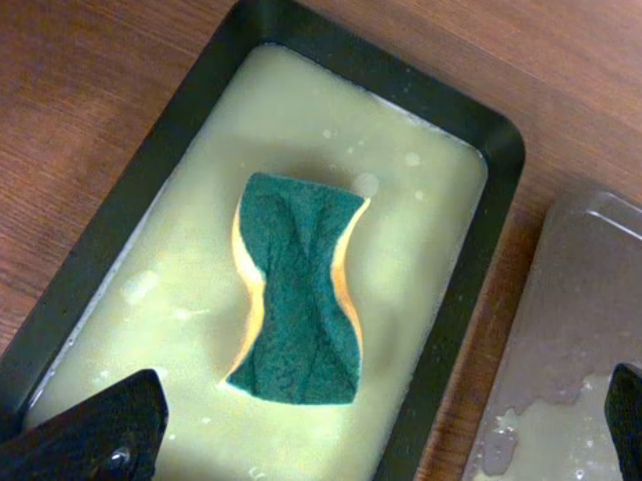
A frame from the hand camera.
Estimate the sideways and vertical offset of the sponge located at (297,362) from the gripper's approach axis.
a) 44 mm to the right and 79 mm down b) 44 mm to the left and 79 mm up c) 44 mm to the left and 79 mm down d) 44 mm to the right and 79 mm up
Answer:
c) 44 mm to the left and 79 mm down
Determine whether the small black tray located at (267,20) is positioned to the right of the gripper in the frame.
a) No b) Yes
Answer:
a) No
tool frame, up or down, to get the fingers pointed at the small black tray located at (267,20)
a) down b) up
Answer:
b) up
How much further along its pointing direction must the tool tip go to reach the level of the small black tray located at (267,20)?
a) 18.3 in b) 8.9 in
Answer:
b) 8.9 in
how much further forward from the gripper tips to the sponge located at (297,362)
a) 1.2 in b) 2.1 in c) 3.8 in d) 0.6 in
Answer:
c) 3.8 in
